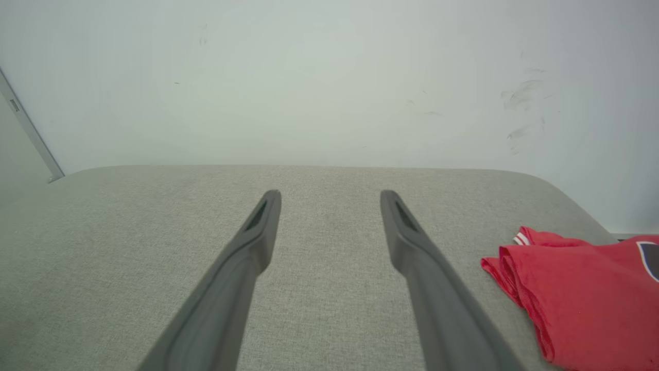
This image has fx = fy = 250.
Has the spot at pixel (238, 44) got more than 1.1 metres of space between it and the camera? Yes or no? No.
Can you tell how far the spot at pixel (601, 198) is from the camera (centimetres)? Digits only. 63.9
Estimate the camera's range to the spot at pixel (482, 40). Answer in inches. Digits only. 20.2
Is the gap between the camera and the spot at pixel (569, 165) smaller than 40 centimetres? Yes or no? No.
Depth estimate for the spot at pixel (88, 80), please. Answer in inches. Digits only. 26.8
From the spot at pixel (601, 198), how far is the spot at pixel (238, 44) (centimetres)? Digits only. 100.8
